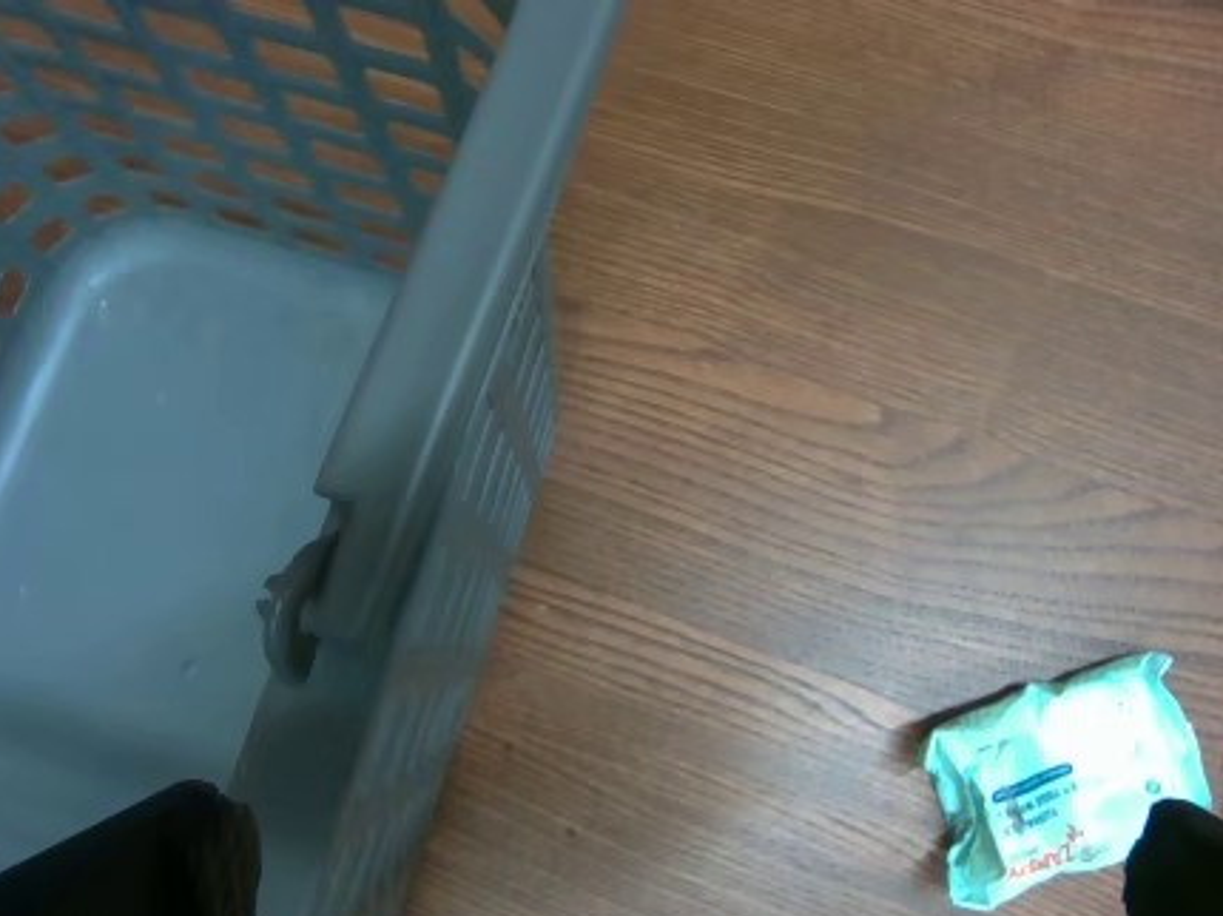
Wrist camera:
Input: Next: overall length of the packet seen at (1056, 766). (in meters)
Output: 0.104
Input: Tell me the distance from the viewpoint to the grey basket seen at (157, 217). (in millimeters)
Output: 397
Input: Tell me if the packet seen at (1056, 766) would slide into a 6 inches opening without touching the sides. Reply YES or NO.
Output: YES
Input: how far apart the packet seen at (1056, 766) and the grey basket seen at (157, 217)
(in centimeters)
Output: 44.1
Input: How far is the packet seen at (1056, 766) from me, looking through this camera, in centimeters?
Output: 36.6
